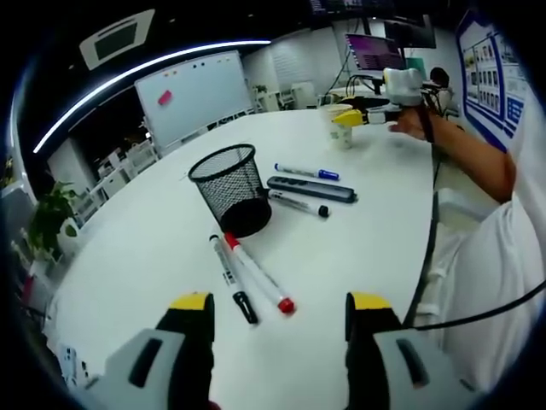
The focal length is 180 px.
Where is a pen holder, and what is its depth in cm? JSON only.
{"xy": [226, 177], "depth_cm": 18.2}
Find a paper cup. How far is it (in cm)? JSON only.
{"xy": [339, 134], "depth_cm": 34.7}
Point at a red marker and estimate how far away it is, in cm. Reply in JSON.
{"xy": [264, 281], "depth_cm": 16.4}
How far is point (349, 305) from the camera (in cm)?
9.3
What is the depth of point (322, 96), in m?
2.10
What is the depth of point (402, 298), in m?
0.12
